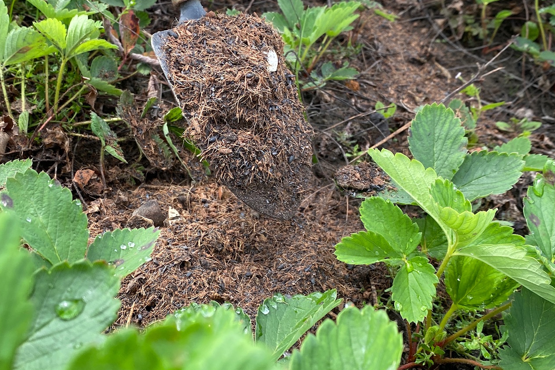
<question>How much farther into the scene does the spot at (436, 77) lie than the soil clump @ (242, 108)?
[A] 225 millimeters
[B] 412 millimeters</question>
<answer>[A] 225 millimeters</answer>
<question>the garden trowel @ (190, 11) further than 750 millimeters from cam
[A] Yes
[B] No</question>
<answer>[B] No</answer>
<question>How far is the spot at (241, 73) from me, looking through this camera?
[A] 2945 millimeters
[B] 434 millimeters
[C] 1555 millimeters
[D] 821 millimeters</question>
<answer>[B] 434 millimeters</answer>
<question>Depth to the spot at (21, 141), please.
[A] 790 millimeters
[B] 471 millimeters</question>
<answer>[B] 471 millimeters</answer>
